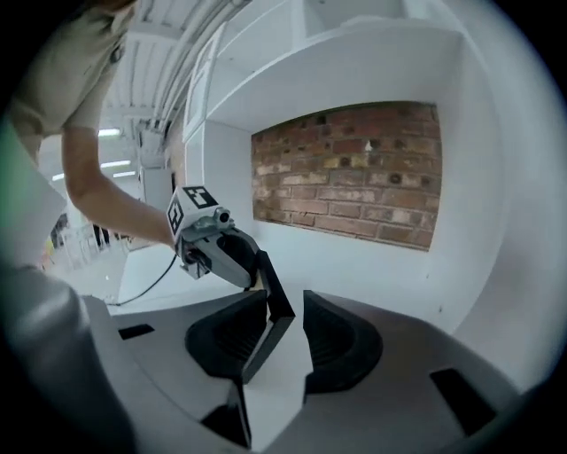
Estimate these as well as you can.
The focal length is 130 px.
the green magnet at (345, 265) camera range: Not found
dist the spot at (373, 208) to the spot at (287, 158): 17 inches
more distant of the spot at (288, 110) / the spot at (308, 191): The spot at (308, 191)
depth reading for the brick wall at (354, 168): 17 inches
